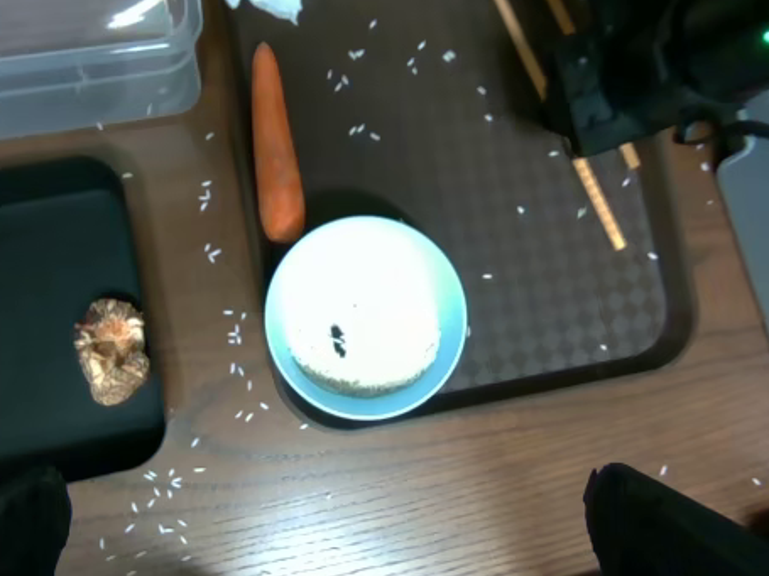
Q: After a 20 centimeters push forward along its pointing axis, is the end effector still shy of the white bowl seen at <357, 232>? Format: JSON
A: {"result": true}
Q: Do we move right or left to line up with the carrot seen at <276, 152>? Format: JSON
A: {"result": "left"}
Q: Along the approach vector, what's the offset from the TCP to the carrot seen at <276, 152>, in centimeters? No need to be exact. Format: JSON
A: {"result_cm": 28}
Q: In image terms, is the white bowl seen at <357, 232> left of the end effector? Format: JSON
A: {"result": false}
